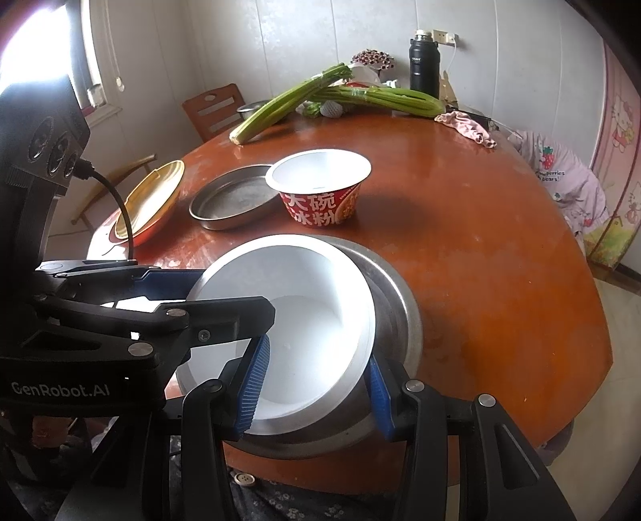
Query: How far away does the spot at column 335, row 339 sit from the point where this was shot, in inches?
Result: About 5 inches
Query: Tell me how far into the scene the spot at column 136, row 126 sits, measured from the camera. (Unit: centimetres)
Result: About 82 centimetres
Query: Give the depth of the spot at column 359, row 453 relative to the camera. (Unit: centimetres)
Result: About 12 centimetres
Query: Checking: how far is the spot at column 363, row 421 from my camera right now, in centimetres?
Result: About 9 centimetres
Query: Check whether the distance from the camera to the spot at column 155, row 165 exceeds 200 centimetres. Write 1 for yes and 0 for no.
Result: 0
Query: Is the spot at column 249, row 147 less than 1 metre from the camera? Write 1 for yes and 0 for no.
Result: 1
